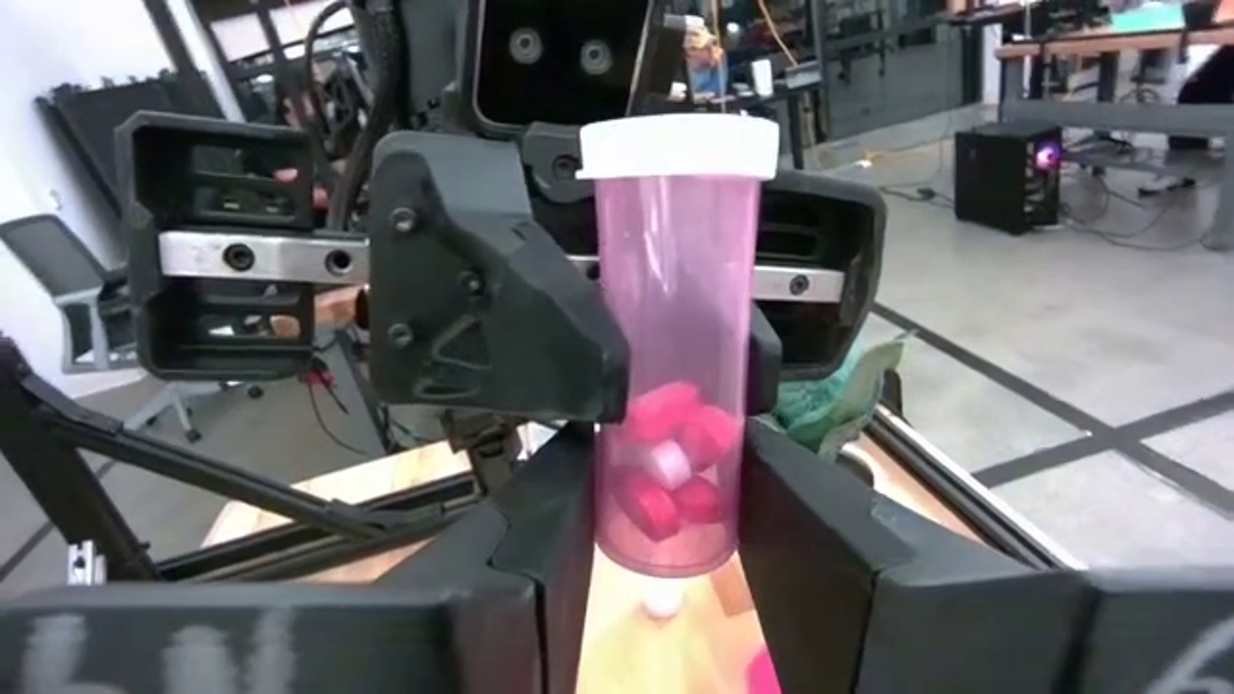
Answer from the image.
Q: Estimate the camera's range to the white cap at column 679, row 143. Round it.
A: The depth is 8 centimeters.
